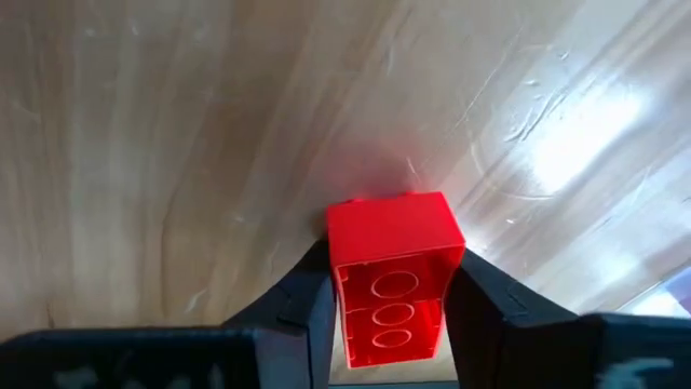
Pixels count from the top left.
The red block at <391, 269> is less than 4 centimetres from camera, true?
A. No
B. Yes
A
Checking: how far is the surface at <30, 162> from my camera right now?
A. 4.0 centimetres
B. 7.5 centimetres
B
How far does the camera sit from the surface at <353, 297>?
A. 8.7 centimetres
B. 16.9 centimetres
A
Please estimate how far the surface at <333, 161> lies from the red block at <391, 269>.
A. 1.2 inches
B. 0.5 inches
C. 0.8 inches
A
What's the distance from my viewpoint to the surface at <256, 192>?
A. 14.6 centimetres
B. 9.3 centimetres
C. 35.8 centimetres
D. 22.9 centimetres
B
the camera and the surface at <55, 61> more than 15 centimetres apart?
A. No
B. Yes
A
